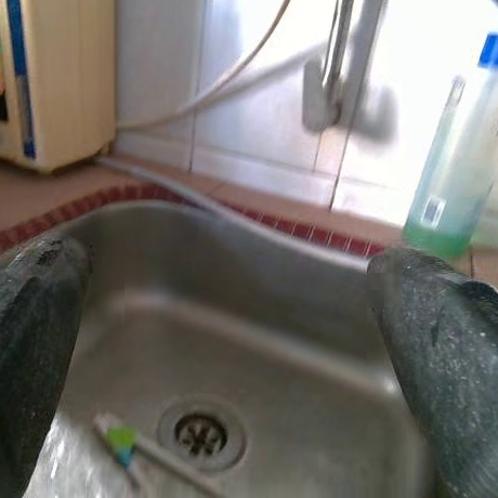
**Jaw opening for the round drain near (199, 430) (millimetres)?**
Something like 87 mm.

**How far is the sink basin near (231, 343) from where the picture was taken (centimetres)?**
51.9 cm, roughly.

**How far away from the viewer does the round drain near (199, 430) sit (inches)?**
Maybe 16.9 in.

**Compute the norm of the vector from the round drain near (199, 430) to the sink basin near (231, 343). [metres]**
Around 0.116 m, point to point.

